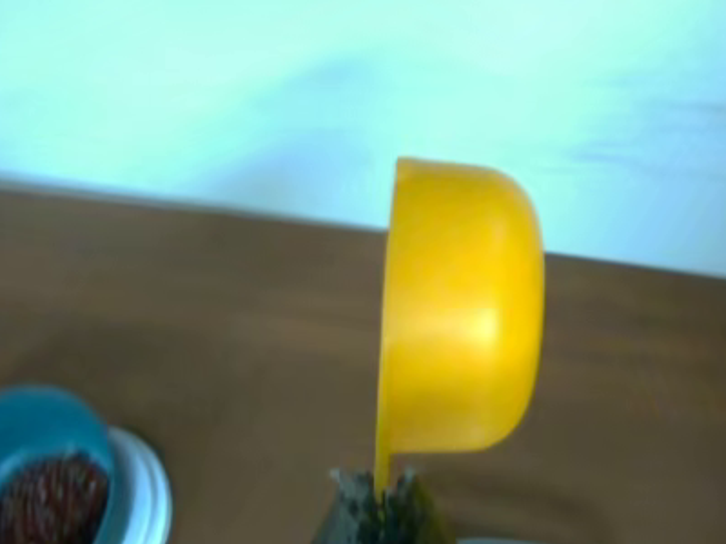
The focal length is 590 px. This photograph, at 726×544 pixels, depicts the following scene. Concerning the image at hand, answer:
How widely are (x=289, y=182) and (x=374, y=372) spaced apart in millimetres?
210

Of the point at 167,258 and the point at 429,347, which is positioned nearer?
the point at 429,347

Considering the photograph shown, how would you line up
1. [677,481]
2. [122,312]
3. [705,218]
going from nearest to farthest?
[677,481] < [705,218] < [122,312]

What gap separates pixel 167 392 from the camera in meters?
0.532

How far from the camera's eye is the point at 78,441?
0.462 metres

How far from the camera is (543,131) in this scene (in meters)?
0.449

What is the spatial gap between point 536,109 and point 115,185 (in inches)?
18.99

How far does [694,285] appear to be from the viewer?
52.5cm

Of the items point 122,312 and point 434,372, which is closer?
point 434,372

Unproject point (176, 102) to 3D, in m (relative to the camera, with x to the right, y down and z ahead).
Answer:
(-0.167, -0.153, 0.542)

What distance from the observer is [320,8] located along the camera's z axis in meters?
0.418

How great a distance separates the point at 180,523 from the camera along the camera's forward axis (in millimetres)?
467

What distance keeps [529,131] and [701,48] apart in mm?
129

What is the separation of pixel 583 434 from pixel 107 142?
1.764ft

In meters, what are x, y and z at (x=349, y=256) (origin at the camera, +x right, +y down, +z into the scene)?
(-0.013, -0.015, 0.591)

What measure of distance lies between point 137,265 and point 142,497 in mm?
263

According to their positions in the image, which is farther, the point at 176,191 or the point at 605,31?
the point at 176,191

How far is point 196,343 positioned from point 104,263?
0.152 m

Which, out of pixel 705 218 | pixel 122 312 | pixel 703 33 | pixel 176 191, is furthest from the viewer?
pixel 176 191

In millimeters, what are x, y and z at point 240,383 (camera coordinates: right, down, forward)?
(-108, 100, 529)

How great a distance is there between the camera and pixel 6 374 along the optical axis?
564mm

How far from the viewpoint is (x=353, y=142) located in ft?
1.708

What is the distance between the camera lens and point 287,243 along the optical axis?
61.0 cm
